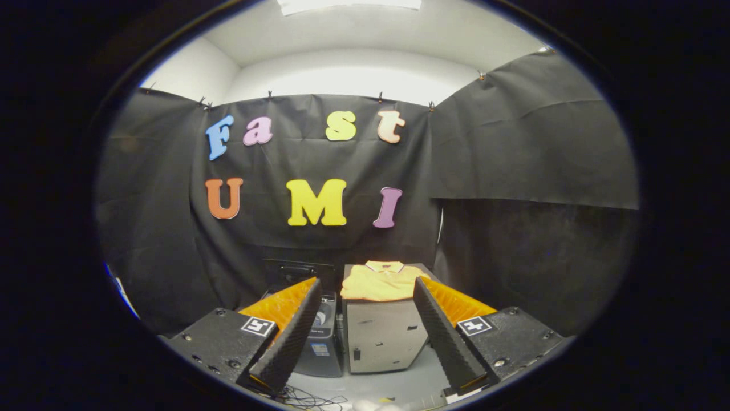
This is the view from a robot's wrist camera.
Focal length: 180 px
The point at [447, 273] is at a depth of 106.3 centimetres.
From the lens, the point at [368, 181] is about 112.4 centimetres away.
Comparing the point at [354, 338] and the point at [409, 234], the smaller distance from the camera belongs to the point at [354, 338].
From the look of it, the point at [262, 244] is 102.6 centimetres from the camera.
